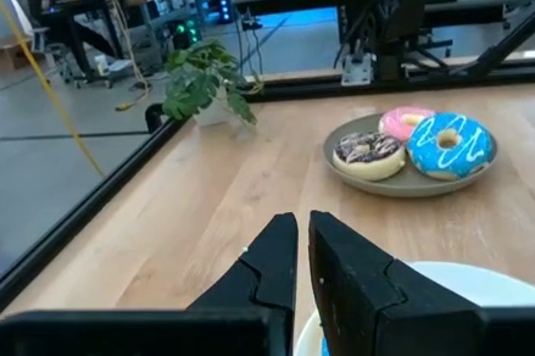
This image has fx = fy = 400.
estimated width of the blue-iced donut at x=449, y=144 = 8.4 centimeters
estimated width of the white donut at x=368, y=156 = 8.1 centimeters
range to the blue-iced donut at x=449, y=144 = 42.7 centimeters
